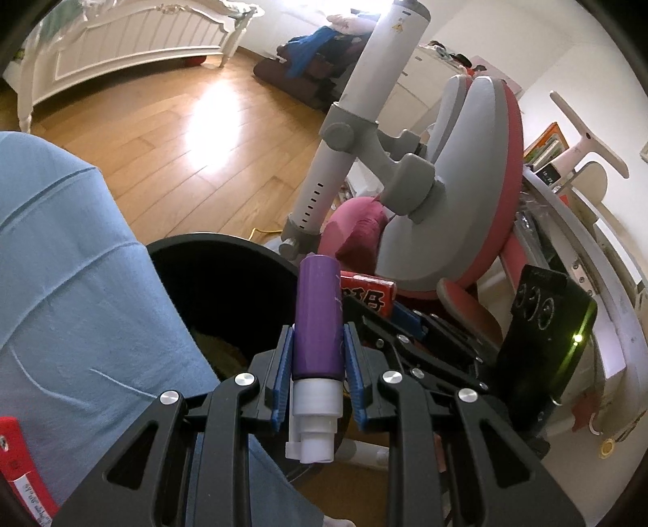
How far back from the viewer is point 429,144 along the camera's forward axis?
0.457 m

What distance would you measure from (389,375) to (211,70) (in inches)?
97.41

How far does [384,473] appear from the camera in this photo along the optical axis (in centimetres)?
61.0

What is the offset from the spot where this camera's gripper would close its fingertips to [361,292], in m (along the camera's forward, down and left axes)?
(0.035, -0.020, -0.029)

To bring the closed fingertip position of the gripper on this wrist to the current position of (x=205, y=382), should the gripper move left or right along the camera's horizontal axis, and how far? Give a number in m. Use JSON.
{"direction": "left", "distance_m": 0.049}

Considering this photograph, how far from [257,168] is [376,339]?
1.158 m

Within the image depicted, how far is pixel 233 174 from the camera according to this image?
100.3 cm

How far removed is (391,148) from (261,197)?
674 mm

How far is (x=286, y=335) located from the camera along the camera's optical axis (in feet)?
0.358

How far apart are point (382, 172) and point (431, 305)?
24.0 centimetres

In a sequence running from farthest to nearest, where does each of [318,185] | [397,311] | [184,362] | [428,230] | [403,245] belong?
[318,185] → [403,245] → [428,230] → [397,311] → [184,362]

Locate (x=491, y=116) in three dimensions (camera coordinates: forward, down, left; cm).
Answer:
(21.1, -19.4, -21.7)

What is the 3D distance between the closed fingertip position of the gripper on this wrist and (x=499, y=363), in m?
0.130

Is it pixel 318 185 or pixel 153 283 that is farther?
pixel 318 185

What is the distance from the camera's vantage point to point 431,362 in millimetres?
119

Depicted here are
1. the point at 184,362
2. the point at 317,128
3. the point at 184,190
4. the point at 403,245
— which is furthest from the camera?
the point at 317,128

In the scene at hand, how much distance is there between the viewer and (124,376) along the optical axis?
2.78 inches

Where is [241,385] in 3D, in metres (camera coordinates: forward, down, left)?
(0.075, 0.039, 0.026)

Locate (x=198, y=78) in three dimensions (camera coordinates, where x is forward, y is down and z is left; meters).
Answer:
(1.318, -1.469, 0.919)

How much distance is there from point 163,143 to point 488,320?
1271mm

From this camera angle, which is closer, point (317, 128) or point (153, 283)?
point (153, 283)

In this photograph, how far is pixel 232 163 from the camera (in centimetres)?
103.0

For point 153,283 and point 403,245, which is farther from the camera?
point 403,245

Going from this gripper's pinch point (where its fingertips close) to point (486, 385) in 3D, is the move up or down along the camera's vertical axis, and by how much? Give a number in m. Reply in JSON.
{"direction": "down", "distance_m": 0.036}

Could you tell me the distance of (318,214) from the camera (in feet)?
1.794

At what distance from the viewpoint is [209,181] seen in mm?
904

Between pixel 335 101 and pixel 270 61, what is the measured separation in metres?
0.786
